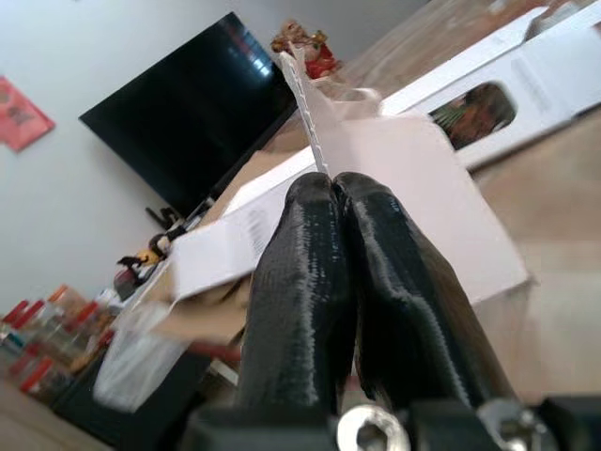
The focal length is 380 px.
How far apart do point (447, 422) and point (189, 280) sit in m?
0.255

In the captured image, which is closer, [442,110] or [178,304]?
[442,110]

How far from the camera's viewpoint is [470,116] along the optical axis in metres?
0.208

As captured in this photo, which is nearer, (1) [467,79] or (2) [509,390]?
(2) [509,390]

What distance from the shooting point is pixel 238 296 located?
283 mm

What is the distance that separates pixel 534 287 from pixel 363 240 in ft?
0.330

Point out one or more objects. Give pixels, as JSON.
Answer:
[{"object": "scrap", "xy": [306, 88]}]

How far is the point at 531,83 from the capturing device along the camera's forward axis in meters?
0.194

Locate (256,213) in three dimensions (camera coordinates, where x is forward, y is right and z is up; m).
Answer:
(0.297, -0.034, 0.008)

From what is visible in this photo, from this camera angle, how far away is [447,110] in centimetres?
21.9

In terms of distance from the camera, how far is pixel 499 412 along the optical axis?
6.0 cm

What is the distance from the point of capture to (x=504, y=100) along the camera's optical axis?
0.658ft

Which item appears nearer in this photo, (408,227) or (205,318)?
(408,227)

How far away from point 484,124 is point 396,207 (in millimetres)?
160

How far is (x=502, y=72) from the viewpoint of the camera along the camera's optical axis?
0.683 feet

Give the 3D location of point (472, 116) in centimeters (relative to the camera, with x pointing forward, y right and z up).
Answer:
(20.8, 9.5, 5.9)

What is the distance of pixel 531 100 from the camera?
191 millimetres

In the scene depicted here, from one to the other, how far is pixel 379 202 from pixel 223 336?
0.221 m
